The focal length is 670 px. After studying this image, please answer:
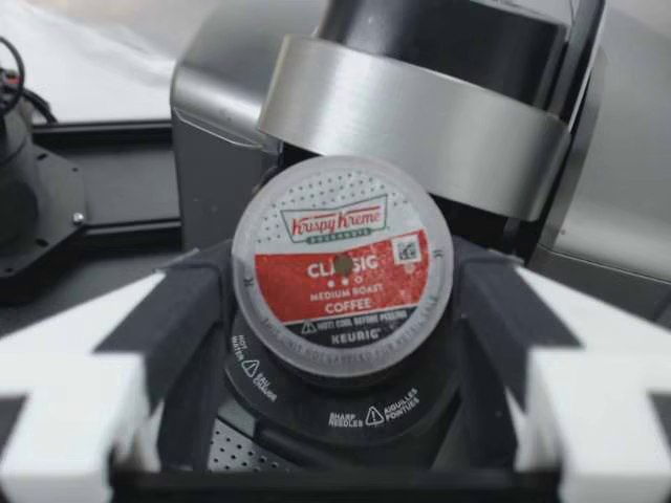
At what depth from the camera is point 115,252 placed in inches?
24.04

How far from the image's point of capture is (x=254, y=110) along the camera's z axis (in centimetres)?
28.8

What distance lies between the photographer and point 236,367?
0.230 m

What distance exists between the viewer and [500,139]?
0.190 meters

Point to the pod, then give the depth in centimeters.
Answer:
(342, 261), 11.4 centimeters

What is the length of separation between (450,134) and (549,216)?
0.097 meters

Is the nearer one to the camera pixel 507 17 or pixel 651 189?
pixel 507 17

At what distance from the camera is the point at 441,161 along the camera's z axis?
0.615 feet

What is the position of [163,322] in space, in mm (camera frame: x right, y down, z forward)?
(-20, 7, 80)

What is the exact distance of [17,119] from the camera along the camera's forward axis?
56.3 centimetres

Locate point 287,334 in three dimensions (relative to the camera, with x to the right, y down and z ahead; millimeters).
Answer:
(-8, 13, 116)

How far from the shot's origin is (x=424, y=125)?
186 mm

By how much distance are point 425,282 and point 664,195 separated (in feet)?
0.640

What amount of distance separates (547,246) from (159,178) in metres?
0.504

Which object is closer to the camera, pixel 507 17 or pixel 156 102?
pixel 507 17

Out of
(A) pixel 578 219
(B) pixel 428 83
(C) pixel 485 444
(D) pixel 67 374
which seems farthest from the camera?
(A) pixel 578 219

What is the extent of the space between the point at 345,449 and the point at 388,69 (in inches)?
4.90

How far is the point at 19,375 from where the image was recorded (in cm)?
6.8
